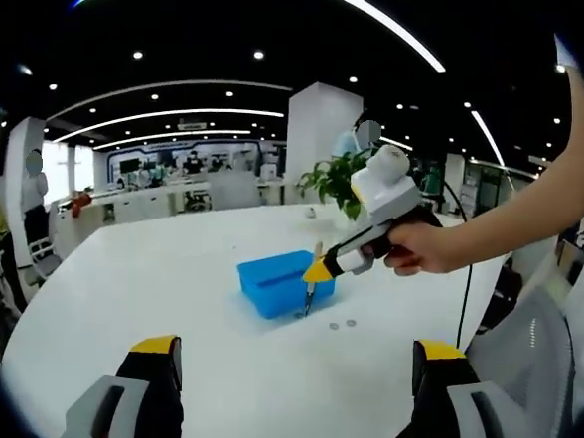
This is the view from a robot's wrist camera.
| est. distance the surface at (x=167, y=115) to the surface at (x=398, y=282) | 5.7m. |
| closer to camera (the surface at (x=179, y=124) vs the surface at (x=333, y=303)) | The surface at (x=333, y=303). |
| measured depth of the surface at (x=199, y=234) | 0.7m. |
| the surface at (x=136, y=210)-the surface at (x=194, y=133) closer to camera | The surface at (x=136, y=210). |
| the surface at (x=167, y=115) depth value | 4.1m. |
